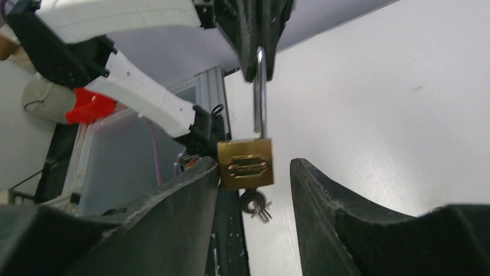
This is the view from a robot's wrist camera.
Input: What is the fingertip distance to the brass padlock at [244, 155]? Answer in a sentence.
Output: The brass padlock at [244, 155] sits 0.8 centimetres from the gripper's fingertips.
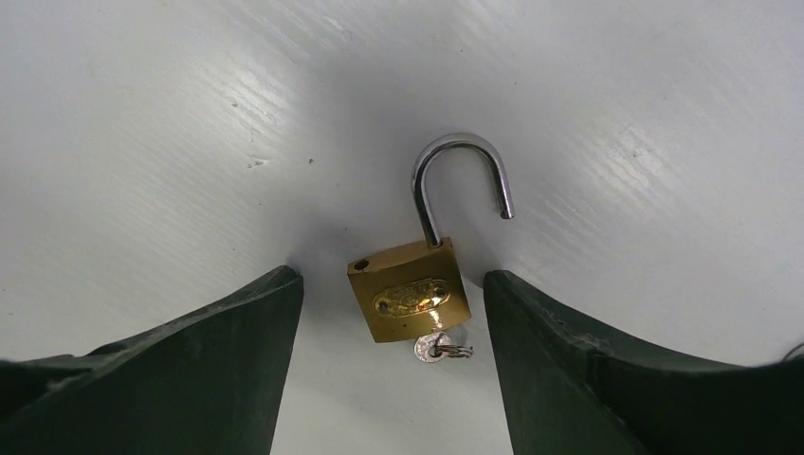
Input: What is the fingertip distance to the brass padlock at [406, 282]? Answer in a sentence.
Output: The brass padlock at [406, 282] sits 1.2 centimetres from the gripper's fingertips.
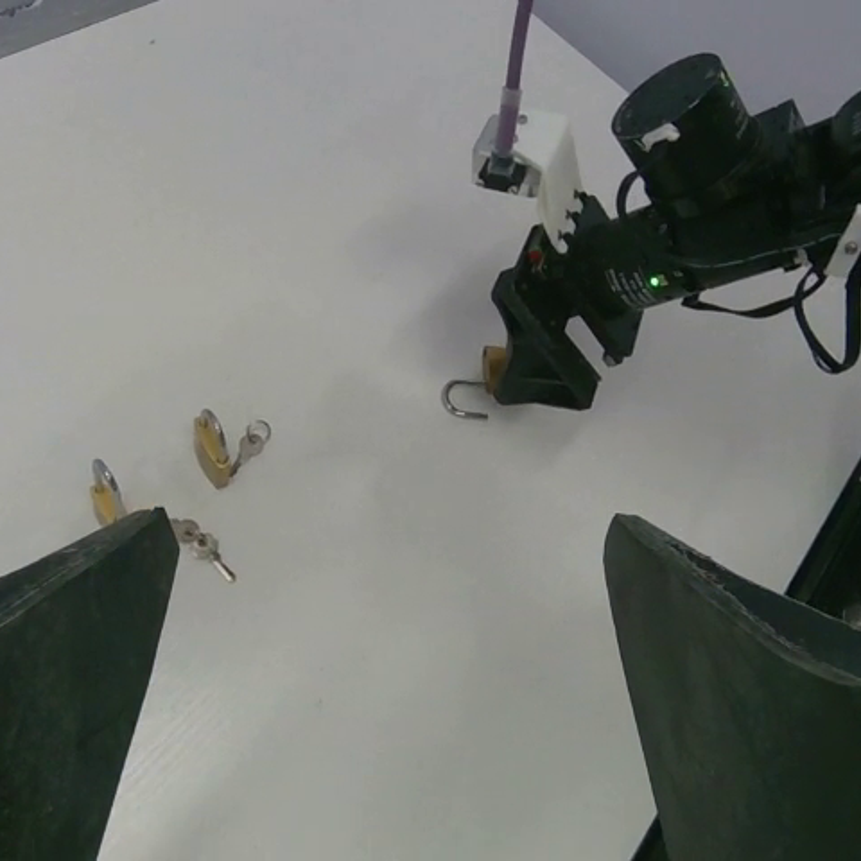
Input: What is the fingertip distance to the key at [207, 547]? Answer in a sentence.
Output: The key at [207, 547] sits 33.6 centimetres from the gripper's fingertips.
